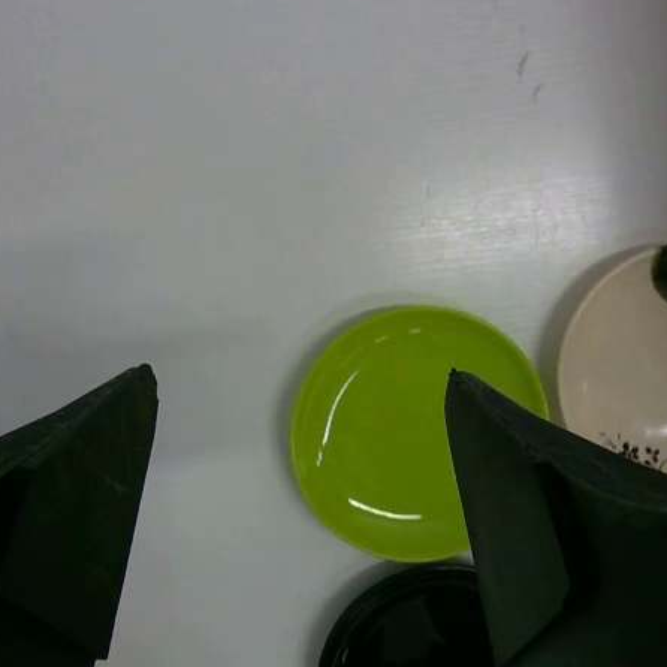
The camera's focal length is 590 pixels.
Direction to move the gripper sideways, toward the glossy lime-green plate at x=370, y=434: right.
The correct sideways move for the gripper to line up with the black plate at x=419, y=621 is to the right.
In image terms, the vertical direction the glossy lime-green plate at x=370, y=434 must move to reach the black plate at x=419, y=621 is down.
